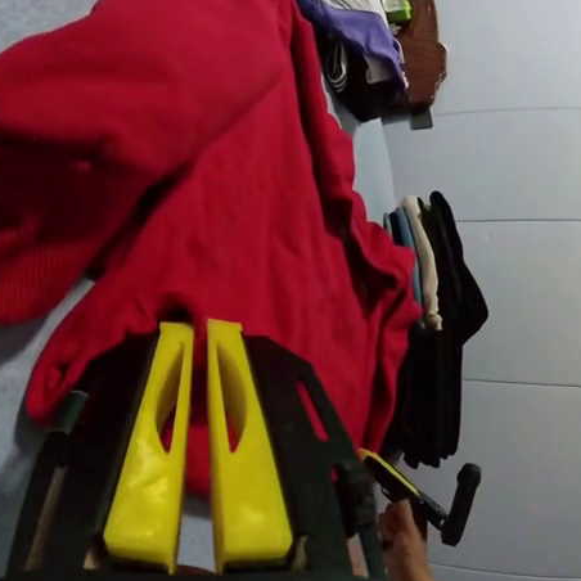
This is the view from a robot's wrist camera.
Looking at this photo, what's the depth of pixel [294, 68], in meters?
~0.454m
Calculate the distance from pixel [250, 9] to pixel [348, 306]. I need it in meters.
~0.445m
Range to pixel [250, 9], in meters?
~0.207m
